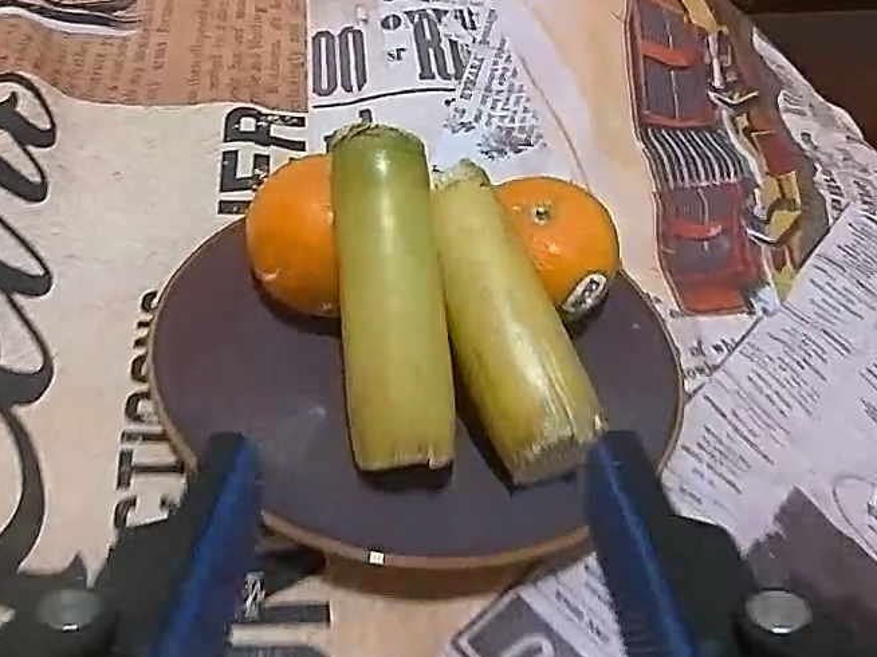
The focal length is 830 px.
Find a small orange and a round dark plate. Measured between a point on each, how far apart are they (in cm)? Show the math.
Small orange: pixel (288, 216), depth ~ 29.6 cm
Round dark plate: pixel (243, 368), depth ~ 29.2 cm
Difference in the image plane ~ 5.7 cm
Depth difference = 29.6 - 29.2 = 0.4 cm
Straight-line distance = sqrt(difference in the image plane**2 + depth difference**2) = sqrt(5.7**2 + 0.4**2) = 5.7 cm
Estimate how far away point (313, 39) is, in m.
0.463
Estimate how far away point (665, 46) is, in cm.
47.8
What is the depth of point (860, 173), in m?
0.417
